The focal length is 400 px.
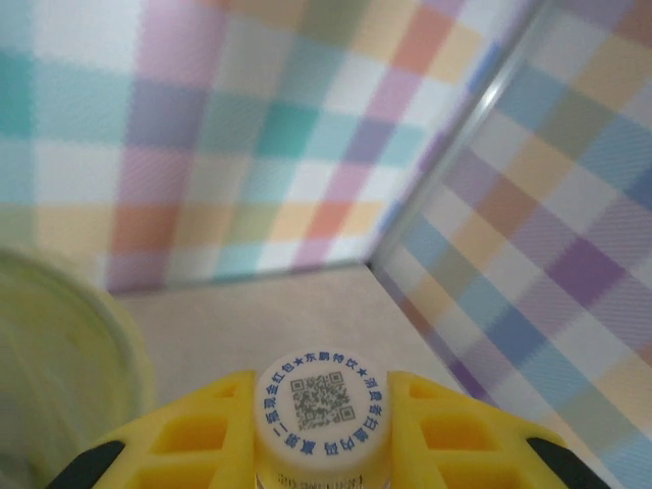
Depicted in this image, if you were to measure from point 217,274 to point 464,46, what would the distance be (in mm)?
576

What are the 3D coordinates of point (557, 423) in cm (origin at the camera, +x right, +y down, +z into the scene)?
(42.5, 31.8, 70.8)

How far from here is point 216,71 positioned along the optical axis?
1.539ft

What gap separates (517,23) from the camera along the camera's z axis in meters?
0.687

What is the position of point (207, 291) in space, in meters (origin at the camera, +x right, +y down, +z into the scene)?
(-0.195, 0.080, 0.693)

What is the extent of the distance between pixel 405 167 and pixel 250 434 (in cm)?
79.2

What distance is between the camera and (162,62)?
431 millimetres

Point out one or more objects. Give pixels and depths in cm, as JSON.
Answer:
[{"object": "bottle", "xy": [323, 420], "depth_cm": 7.0}]

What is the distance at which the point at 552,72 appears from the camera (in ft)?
2.227

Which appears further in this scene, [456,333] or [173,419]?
[456,333]

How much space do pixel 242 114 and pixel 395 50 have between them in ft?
0.820

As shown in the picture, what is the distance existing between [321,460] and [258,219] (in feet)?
2.093

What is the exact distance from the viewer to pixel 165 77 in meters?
0.444

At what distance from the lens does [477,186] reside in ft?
2.624

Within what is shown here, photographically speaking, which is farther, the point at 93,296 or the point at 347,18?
the point at 347,18

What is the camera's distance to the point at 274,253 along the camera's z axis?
775mm

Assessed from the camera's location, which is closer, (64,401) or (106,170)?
(64,401)

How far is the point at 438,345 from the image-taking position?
0.888m
